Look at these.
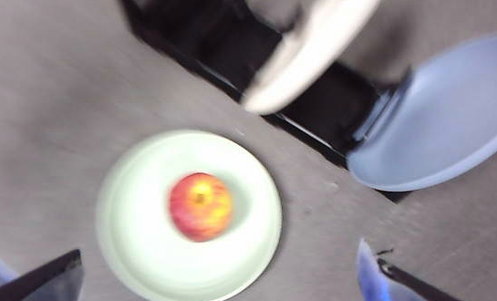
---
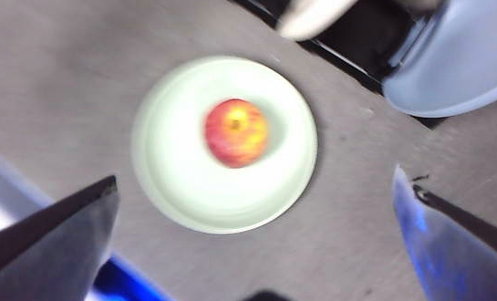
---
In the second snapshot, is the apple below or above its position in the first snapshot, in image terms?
Above.

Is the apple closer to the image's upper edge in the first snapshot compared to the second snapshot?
No.

